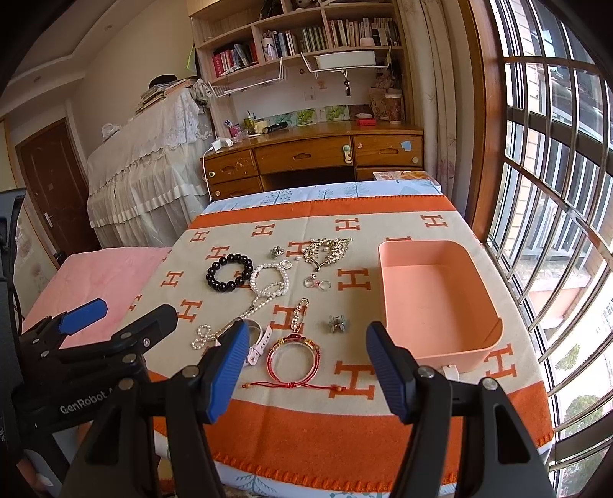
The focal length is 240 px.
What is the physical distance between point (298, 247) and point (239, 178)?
0.96 metres

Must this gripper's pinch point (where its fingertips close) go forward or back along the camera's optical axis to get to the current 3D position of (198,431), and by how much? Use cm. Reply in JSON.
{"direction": "back", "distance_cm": 8.1}

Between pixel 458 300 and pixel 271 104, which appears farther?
pixel 271 104

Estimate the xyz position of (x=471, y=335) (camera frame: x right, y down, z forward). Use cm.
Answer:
(19.2, 8.4, 21.6)

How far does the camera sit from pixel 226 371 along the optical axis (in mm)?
81

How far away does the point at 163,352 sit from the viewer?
28.0cm

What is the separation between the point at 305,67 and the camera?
1122 mm

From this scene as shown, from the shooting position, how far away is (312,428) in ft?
0.61

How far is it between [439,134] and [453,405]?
3.667 ft

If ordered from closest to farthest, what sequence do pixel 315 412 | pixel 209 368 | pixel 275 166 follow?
pixel 209 368 < pixel 315 412 < pixel 275 166

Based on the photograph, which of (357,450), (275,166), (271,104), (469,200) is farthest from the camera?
(271,104)

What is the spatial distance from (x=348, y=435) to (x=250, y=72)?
64.12 inches

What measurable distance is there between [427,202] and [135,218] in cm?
176.8

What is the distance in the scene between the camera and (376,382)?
0.695 ft

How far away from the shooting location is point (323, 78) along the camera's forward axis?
3.820ft

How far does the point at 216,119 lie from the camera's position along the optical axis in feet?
3.97

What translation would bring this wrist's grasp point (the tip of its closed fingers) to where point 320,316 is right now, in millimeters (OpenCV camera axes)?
(16, 30, 163)

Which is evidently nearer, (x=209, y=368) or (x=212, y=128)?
(x=209, y=368)

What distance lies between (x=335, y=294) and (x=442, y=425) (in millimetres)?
269

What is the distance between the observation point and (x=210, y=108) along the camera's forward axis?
45.15 inches

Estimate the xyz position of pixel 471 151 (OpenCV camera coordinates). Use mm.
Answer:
(654, -447, 680)

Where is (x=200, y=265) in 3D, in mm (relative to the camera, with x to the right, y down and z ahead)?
(-211, 2, 430)

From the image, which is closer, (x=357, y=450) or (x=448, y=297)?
(x=357, y=450)

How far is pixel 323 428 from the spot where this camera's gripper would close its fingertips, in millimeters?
134

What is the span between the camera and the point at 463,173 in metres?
0.80

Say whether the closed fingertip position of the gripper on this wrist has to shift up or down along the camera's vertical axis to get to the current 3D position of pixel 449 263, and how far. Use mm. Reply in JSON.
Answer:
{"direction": "up", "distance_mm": 38}

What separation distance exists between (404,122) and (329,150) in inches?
18.59
